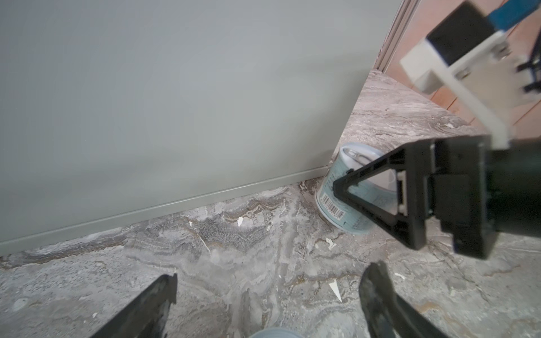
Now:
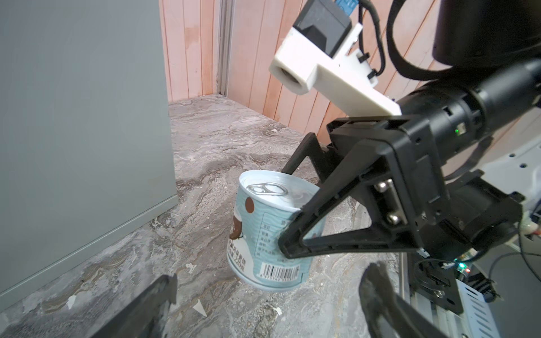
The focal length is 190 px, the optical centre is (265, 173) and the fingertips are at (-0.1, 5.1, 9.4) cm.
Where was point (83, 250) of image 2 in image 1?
[250, 186]
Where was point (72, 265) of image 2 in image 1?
[242, 193]
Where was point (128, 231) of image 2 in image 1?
[281, 184]
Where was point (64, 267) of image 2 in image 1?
[238, 193]
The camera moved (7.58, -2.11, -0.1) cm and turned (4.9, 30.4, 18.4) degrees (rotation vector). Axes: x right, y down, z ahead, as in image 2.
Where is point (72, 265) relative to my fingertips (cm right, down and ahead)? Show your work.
Match in image 1: (242, 193)
Lens distortion: small
With the camera's turn undone = (242, 193) rotated by (-4.9, -30.4, -18.4) degrees = (135, 243)
Parallax in x = 135 - 72 = 63 px
Pixels from centre = 135 - 265 = -130 px
Depth = (focal length * move right - pixels from centre * move ahead) / parallax = (190 * 7.58 - (-130) * (-0.1)) / 63 = (1440.2 - 13) / 63 = 1427.2 / 63 = 22.7 cm
Right of the camera ≈ -23.1 cm
Down from the camera ≈ 10.2 cm
Offset = (right, down, depth) - fingertips = (-23.1, 10.2, 22.7) - (-0.1, 5.1, 9.4) = (-23.0, 5.1, 13.3) cm
Between the fingers? no
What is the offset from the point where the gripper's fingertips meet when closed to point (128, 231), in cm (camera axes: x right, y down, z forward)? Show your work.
Match in image 1: (281, 184)
Lens distortion: small
With the camera's turn undone = (281, 184) rotated by (-4.9, -30.4, -18.4) degrees = (182, 214)
Parallax in x = 182 - 128 = 54 px
Pixels from centre = 182 - 265 = -83 px
Depth = (focal length * move right - pixels from centre * move ahead) / parallax = (190 * 7.58 - (-83) * (-0.1)) / 54 = (1440.2 - 8.3) / 54 = 1431.9 / 54 = 26.5 cm
Right of the camera ≈ -19.2 cm
Down from the camera ≈ 7.5 cm
Offset = (right, down, depth) - fingertips = (-19.2, 7.5, 26.5) - (-0.1, 5.1, 9.4) = (-19.1, 2.4, 17.1) cm
Between the fingers? no
